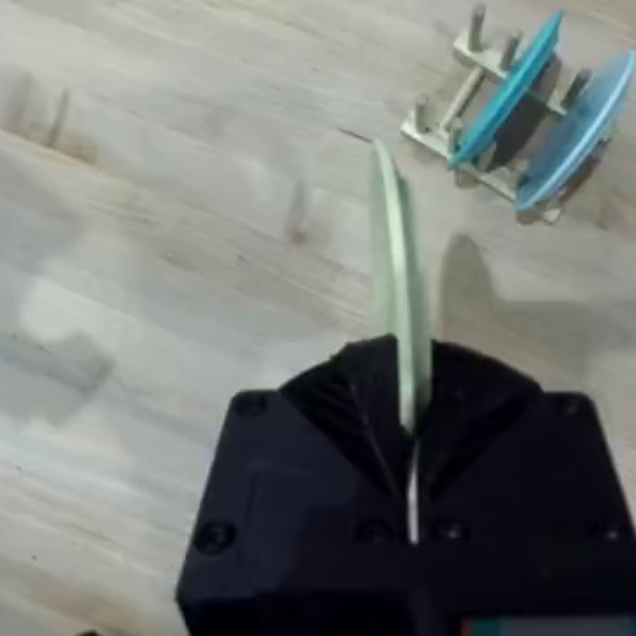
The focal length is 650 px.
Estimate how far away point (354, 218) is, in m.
0.465
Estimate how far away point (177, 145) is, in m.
0.474
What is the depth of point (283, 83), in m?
0.471
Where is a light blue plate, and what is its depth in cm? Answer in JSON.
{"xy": [567, 147], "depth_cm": 36.7}
